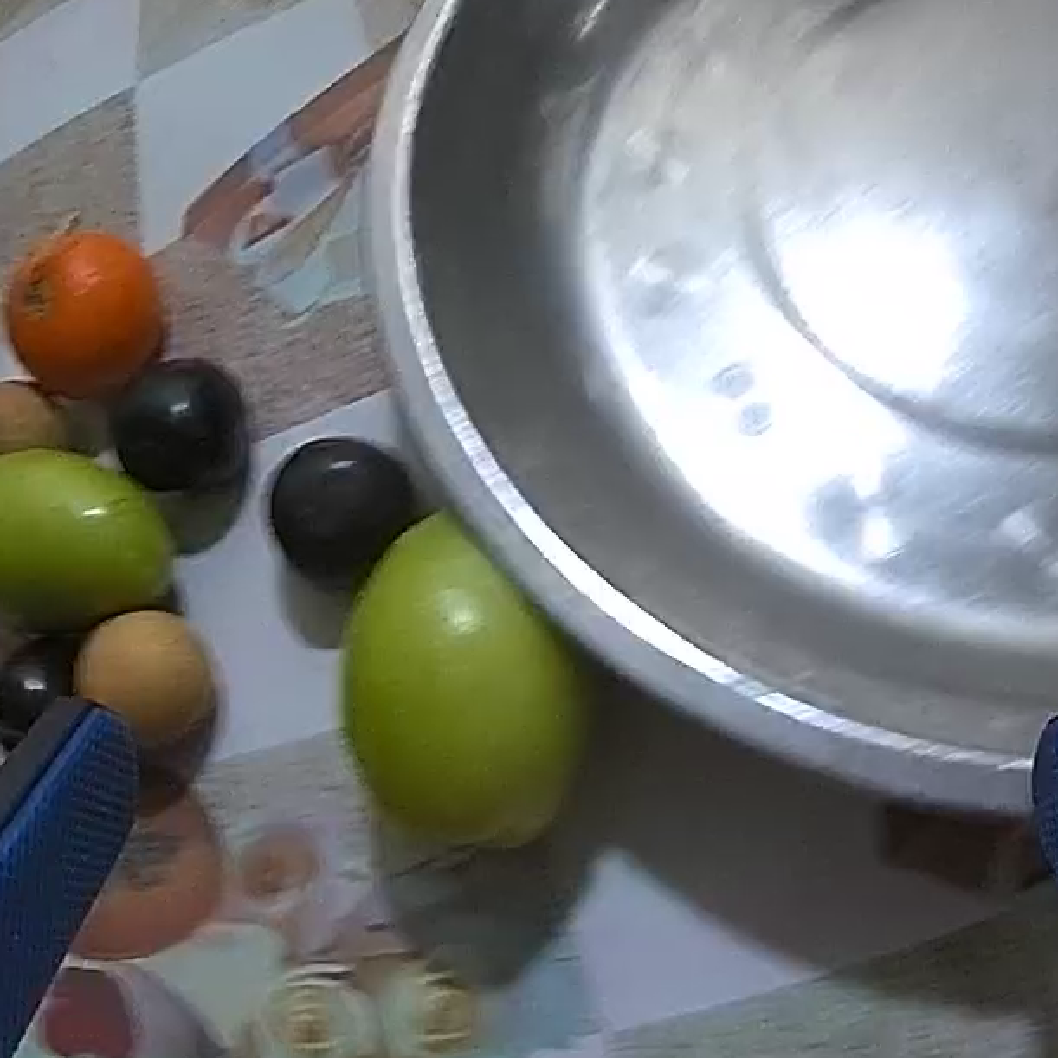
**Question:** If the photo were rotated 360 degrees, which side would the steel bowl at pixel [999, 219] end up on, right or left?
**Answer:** Right.

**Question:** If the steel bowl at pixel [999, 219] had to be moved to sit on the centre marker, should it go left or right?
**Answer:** Left.

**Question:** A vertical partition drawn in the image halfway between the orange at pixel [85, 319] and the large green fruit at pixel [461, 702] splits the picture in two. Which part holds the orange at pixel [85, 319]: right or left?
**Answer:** Left.

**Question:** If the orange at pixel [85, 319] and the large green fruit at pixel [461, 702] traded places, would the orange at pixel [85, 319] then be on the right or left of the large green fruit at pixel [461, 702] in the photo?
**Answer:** Right.

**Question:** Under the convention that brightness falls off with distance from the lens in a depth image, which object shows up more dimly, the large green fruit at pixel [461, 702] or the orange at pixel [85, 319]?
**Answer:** The orange.

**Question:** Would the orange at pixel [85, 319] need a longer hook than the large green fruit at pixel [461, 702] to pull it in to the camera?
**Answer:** Yes.

